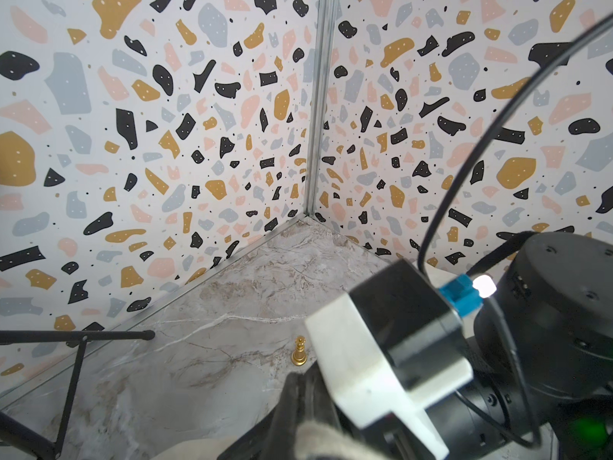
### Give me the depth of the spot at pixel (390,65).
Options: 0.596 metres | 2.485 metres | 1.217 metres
0.596 metres

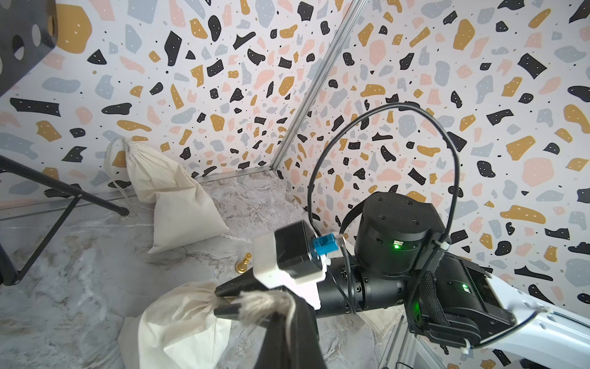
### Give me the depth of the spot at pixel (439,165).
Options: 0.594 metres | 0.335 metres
0.594 metres

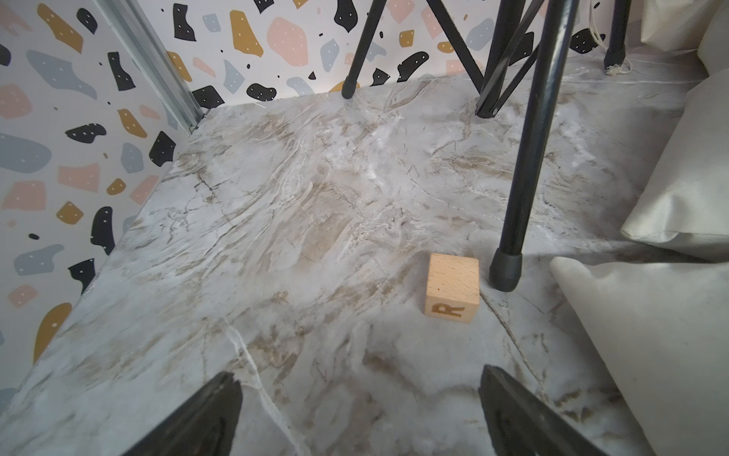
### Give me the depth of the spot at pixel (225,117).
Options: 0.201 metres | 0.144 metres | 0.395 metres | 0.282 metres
0.395 metres

